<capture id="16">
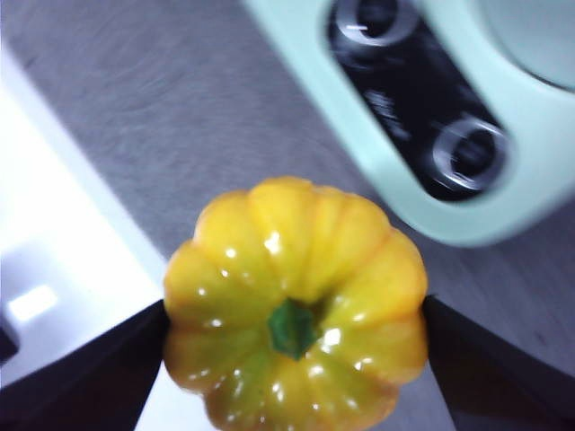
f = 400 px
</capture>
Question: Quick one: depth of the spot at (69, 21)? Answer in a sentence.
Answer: I'd estimate 11.0 inches.

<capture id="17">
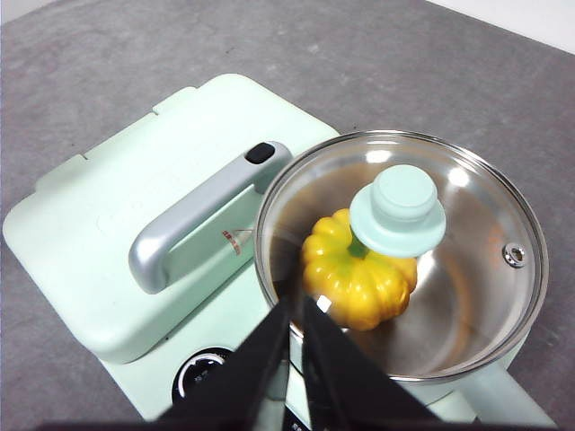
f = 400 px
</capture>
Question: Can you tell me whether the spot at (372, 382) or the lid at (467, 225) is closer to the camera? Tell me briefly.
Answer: Looks like the spot at (372, 382).

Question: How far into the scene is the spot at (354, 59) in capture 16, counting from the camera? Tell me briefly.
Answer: About 8.3 inches from the camera.

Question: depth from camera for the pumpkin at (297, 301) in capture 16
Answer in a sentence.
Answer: It's 3.9 inches away.

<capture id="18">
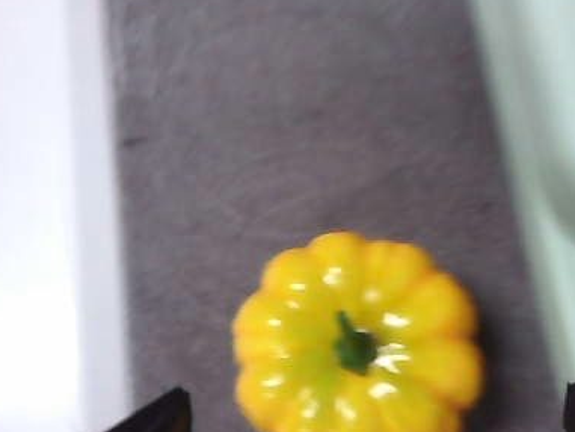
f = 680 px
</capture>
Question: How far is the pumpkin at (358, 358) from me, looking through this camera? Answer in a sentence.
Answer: I'd estimate 7.8 inches.

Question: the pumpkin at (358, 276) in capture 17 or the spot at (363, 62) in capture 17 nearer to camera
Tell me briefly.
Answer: The pumpkin at (358, 276) in capture 17.

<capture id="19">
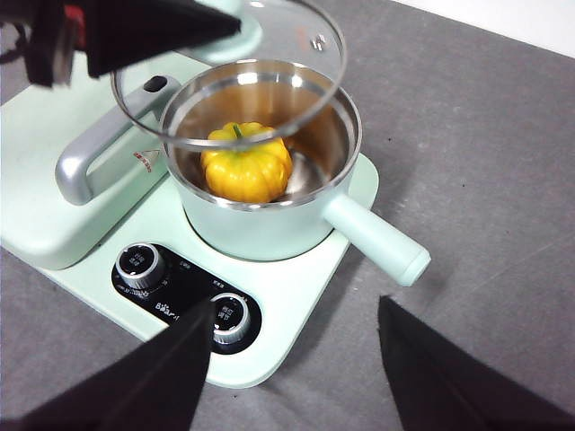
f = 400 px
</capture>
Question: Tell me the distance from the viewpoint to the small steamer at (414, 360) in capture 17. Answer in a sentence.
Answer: It's 9.7 inches away.

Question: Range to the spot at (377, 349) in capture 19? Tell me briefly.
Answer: Roughly 14.4 inches.

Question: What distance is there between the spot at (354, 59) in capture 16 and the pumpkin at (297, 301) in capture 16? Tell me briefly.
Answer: Just about 6.0 inches.

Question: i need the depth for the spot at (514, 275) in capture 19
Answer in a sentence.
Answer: The spot at (514, 275) in capture 19 sits about 16.1 inches away.

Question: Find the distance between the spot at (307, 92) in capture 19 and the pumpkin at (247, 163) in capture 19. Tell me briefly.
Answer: roughly 3.2 inches

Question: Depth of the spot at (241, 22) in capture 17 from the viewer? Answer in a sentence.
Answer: The camera is 24.8 inches from the spot at (241, 22) in capture 17.

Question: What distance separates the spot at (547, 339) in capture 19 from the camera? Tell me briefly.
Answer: 14.7 inches or so.

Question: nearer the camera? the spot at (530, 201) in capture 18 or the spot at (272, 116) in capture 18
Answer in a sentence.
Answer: The spot at (530, 201) in capture 18 is nearer the lens.

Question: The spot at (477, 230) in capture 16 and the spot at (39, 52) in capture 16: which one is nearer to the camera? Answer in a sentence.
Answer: It looks like the spot at (477, 230) in capture 16 is nearer.

